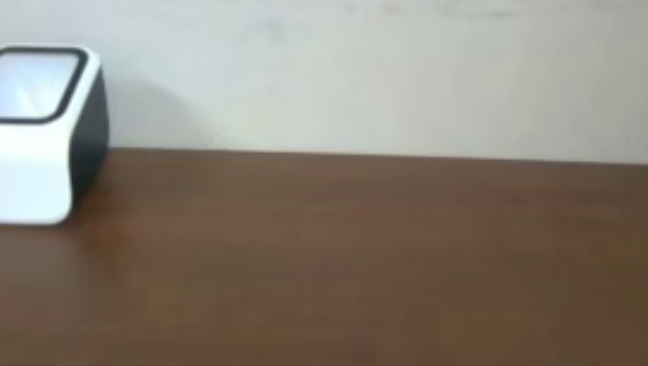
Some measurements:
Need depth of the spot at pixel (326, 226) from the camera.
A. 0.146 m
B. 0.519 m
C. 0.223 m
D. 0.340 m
B.
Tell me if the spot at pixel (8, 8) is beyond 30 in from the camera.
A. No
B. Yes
A.
